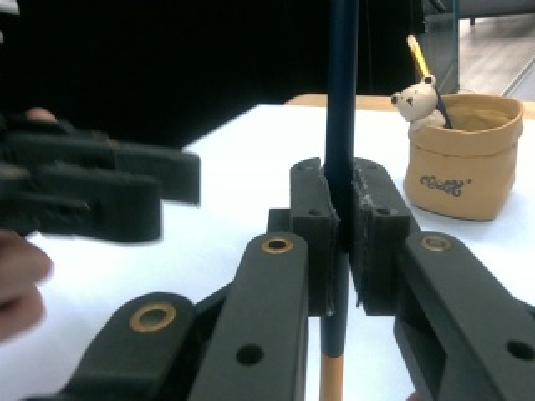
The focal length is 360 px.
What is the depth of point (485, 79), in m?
2.330
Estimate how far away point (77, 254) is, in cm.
36.7
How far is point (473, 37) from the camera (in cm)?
318.2
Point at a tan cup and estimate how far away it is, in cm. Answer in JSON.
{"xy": [460, 177], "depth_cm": 25.8}
